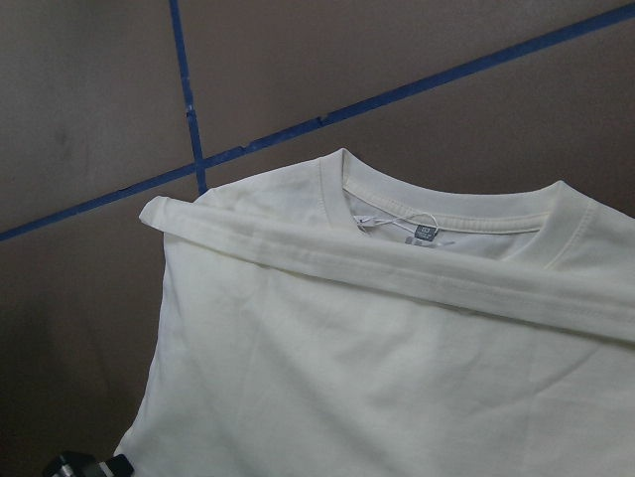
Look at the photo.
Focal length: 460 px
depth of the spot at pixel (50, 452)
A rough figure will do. 48 cm.
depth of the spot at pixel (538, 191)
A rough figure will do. 33 cm.
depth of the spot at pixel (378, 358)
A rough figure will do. 35 cm.
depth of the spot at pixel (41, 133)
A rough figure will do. 54 cm.
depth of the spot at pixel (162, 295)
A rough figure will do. 44 cm.
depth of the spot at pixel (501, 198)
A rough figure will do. 34 cm.
